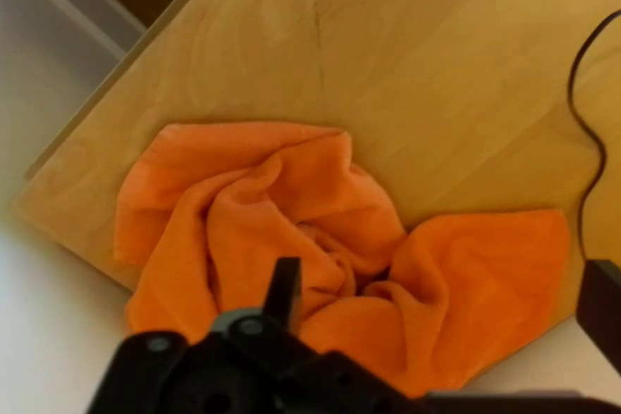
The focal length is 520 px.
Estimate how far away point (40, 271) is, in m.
0.53
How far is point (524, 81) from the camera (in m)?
0.43
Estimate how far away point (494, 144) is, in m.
0.45
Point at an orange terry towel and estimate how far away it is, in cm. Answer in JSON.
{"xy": [245, 193], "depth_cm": 41.2}
